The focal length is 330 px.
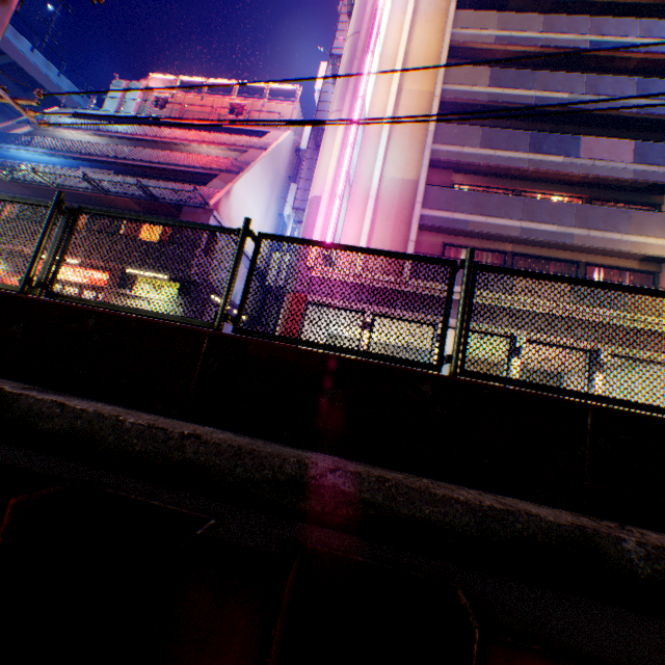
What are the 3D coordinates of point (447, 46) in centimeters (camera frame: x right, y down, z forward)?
(529, -1319, 1532)

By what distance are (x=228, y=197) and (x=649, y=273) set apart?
1862cm

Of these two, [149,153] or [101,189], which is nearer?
[101,189]

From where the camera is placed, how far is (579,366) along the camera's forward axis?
1619 centimetres

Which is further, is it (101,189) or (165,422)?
(101,189)

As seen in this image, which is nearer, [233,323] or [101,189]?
[233,323]

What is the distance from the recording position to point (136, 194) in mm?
14914

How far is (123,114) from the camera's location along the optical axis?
23719 mm

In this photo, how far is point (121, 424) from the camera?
236cm

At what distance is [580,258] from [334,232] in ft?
35.2

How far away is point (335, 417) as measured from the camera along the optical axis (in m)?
2.59

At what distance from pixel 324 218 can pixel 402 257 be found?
1181 centimetres

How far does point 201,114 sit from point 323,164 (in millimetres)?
15150

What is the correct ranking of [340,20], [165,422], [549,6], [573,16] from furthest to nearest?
[340,20]
[549,6]
[573,16]
[165,422]

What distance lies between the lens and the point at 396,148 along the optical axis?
48.8 feet

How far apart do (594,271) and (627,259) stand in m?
1.56

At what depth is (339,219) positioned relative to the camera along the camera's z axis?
1280 cm

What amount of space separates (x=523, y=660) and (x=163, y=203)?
1698cm

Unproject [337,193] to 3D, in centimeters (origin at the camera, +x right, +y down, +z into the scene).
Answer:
(18, -536, 1284)

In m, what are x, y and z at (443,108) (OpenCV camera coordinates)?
(5.35, -10.82, 16.06)

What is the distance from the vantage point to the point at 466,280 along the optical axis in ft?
10.3

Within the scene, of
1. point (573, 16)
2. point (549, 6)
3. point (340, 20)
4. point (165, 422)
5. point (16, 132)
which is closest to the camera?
point (165, 422)

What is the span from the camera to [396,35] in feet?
52.9
